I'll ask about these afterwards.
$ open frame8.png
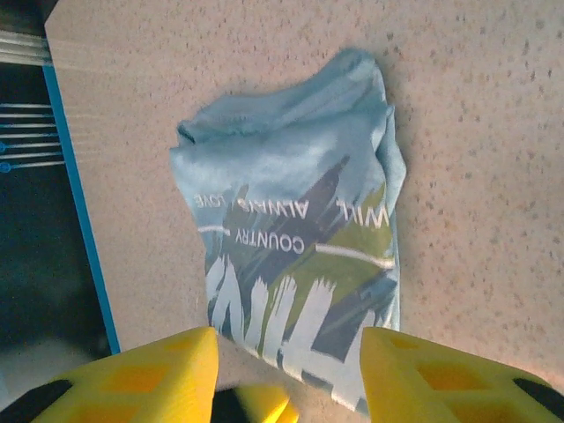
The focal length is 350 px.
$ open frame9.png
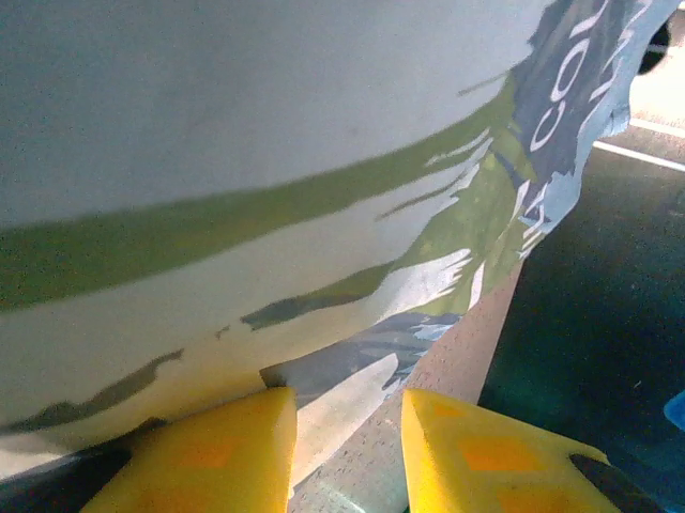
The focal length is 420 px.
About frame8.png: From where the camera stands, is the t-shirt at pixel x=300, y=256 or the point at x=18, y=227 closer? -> That's the t-shirt at pixel x=300, y=256.
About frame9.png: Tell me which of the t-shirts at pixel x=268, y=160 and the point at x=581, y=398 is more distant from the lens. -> The point at x=581, y=398.
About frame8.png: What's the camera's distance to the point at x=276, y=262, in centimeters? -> Looks like 27.2 centimeters.
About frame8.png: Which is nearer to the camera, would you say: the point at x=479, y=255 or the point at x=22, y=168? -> I'd say the point at x=479, y=255.
